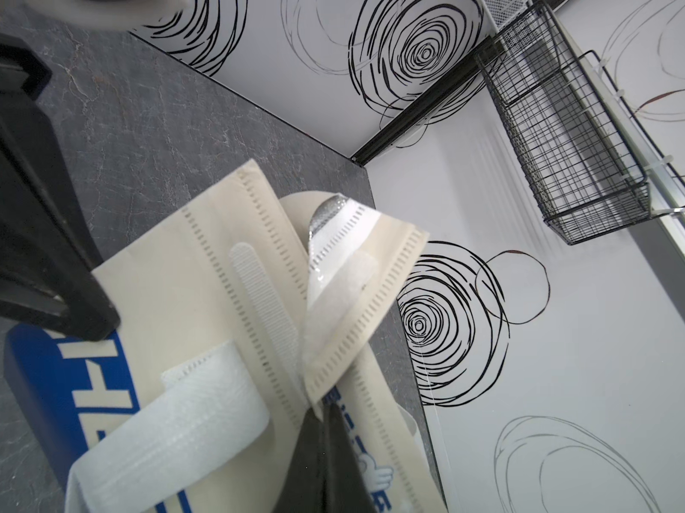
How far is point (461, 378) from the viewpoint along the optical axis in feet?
1.856

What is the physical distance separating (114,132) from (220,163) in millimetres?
129

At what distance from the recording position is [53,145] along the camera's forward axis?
99mm

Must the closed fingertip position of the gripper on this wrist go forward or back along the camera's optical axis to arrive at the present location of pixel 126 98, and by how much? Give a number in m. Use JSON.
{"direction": "forward", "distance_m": 0.249}

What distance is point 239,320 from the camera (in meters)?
0.100

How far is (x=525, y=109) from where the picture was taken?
528 millimetres

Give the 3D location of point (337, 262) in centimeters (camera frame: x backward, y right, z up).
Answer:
(-9.8, -0.2, -0.2)

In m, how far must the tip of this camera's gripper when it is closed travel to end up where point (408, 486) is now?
0.034

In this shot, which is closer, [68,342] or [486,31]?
[68,342]

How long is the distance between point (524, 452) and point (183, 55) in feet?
2.785

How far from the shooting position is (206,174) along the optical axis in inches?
15.40

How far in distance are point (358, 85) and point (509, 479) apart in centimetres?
73.3

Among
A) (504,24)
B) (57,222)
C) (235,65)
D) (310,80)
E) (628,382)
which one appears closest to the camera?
(57,222)

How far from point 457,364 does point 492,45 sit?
0.577 meters

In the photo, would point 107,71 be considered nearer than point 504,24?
Yes

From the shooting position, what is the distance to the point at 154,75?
0.387 m

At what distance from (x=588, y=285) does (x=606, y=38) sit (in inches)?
14.80

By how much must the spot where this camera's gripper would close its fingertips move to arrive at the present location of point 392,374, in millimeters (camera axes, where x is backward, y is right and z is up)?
(-436, 94, -149)

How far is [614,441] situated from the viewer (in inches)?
16.79

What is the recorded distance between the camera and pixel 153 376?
0.103 metres

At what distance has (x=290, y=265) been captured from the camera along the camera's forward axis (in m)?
0.098

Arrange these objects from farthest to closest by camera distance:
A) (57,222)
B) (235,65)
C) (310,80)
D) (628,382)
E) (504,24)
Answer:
1. (310,80)
2. (235,65)
3. (504,24)
4. (628,382)
5. (57,222)

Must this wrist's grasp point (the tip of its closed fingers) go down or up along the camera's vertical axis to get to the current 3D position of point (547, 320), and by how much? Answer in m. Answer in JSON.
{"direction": "down", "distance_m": 0.048}

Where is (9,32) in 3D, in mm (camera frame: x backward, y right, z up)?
(-277, -350, 220)

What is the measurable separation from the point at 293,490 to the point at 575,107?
61.6cm

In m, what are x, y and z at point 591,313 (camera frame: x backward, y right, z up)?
(-0.461, 0.373, -0.080)

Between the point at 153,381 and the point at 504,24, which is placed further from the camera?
the point at 504,24
